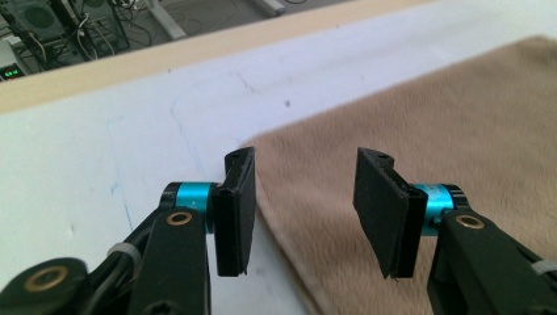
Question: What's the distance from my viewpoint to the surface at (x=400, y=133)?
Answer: 21.9 centimetres

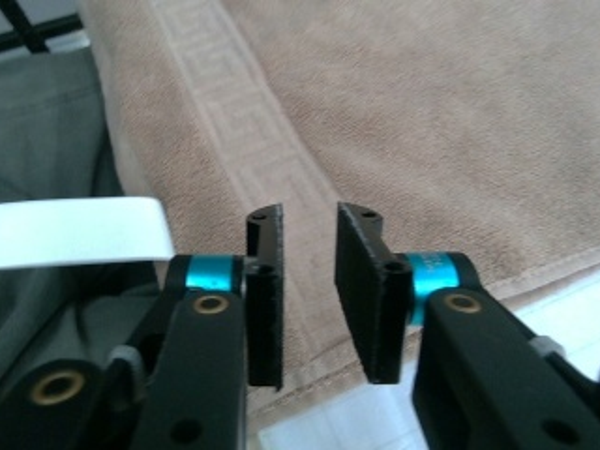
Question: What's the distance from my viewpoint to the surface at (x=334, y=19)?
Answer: 25.1 centimetres

